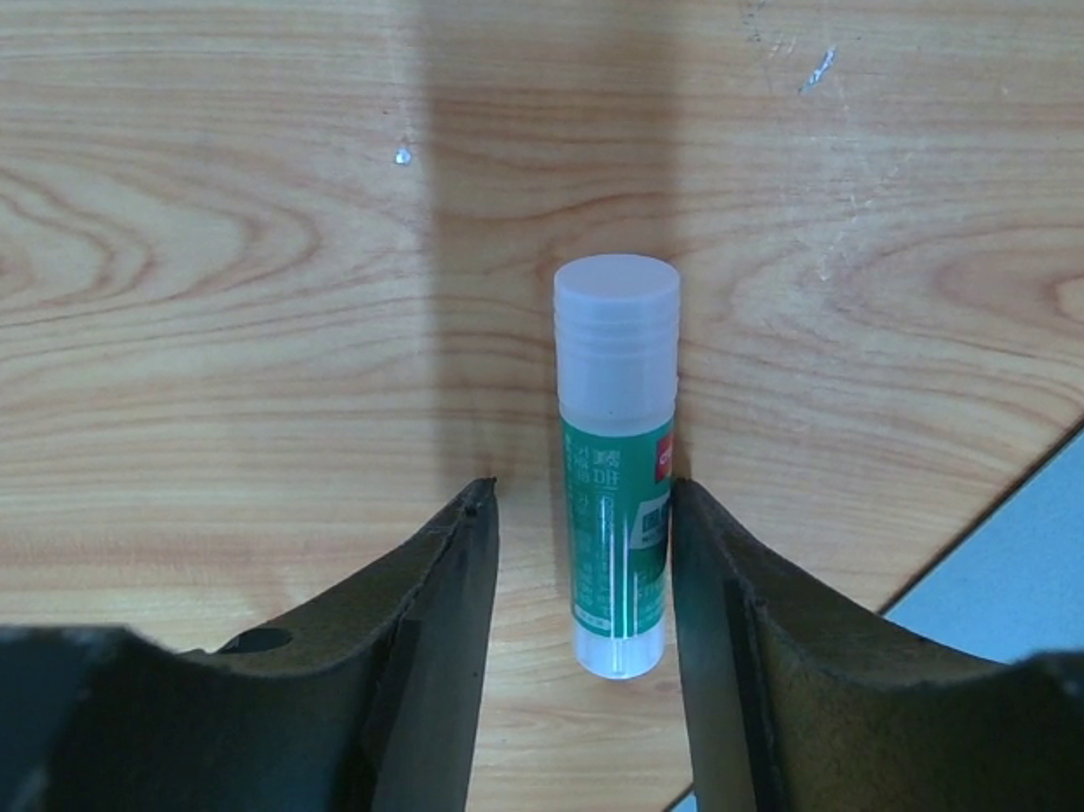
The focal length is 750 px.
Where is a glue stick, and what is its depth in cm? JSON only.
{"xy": [615, 296], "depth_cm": 11.1}
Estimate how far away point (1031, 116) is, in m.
0.112
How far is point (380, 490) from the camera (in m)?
0.152
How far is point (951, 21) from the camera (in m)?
0.106
